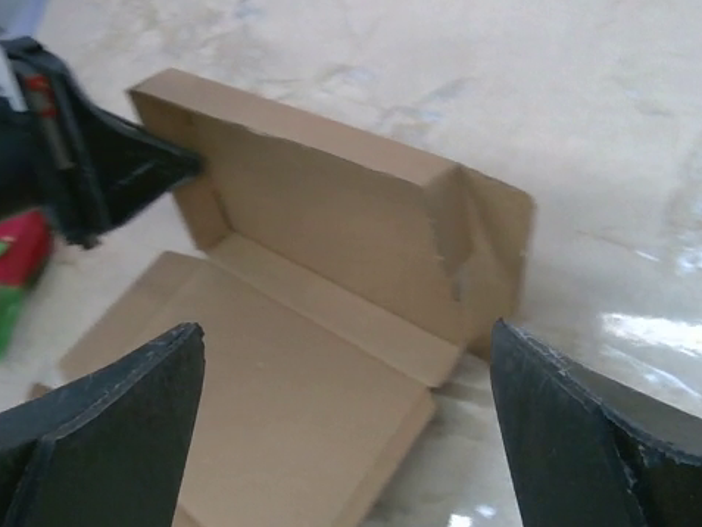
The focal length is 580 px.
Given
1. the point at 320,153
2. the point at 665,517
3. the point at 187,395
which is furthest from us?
the point at 320,153

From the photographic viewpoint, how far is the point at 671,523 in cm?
6.5

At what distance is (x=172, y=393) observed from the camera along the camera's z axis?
0.12 metres

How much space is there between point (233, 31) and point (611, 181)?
359 mm

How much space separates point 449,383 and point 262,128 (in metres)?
0.18

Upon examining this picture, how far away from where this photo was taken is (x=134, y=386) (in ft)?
0.33

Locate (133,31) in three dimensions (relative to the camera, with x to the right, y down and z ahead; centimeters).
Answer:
(-22.8, -24.2, 60.0)

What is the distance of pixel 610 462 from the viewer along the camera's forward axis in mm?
80

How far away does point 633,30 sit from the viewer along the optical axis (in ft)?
1.14

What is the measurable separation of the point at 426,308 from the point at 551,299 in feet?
0.24

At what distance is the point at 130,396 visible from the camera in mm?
100

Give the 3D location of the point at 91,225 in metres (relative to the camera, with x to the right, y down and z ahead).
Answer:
(-0.143, -0.021, 0.317)

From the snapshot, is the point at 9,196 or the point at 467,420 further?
the point at 467,420

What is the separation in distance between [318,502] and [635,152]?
26.1 cm

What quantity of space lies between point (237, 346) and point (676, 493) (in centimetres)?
31.3

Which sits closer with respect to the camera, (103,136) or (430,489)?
(103,136)

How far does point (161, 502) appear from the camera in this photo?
4.54 inches

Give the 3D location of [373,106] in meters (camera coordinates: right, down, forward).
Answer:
(0.016, -0.115, 0.427)

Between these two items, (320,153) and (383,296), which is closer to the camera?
(320,153)

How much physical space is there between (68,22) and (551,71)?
571mm

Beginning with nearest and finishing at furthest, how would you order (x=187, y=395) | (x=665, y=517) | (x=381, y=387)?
1. (x=665, y=517)
2. (x=187, y=395)
3. (x=381, y=387)

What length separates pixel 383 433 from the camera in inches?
12.23

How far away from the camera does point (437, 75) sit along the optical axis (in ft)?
1.33
